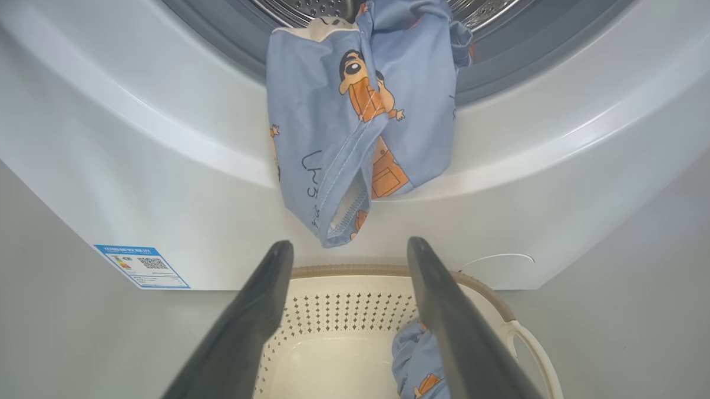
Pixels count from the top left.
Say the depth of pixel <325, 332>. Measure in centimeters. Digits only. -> 39.4
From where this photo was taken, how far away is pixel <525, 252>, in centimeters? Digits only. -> 33.2
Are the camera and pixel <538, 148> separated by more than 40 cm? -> Nope.
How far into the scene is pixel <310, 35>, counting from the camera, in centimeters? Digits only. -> 17.9
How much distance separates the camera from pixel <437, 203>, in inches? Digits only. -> 10.4
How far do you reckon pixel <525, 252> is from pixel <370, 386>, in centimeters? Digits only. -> 24.6
